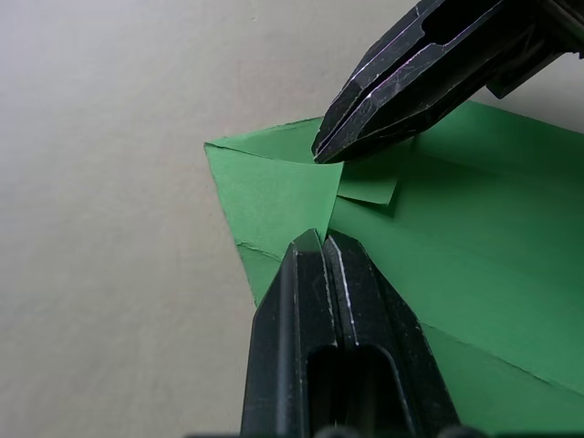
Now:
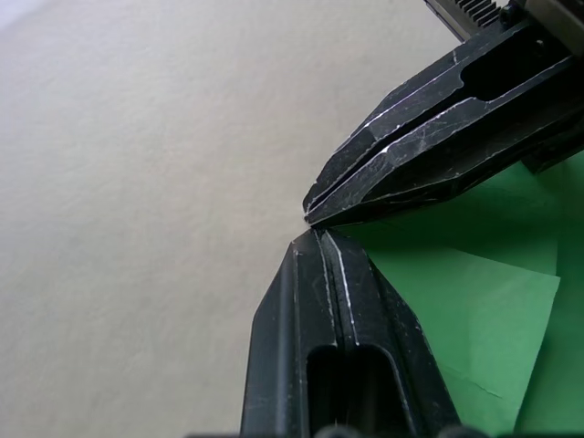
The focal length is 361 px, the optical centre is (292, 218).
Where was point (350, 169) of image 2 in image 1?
moved
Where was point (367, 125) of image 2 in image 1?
moved
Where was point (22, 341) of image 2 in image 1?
out of view
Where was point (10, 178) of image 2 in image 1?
out of view
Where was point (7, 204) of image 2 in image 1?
out of view
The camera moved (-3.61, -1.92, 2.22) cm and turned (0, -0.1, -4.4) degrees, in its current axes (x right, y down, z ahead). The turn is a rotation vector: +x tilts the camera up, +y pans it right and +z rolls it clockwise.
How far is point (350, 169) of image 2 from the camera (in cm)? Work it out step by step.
Match in image 1: it moved, so can't triangulate
Estimated depth ≈ 9.3 cm
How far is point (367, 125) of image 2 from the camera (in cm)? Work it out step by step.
Match in image 1: it moved, so can't triangulate
Estimated depth ≈ 9.4 cm
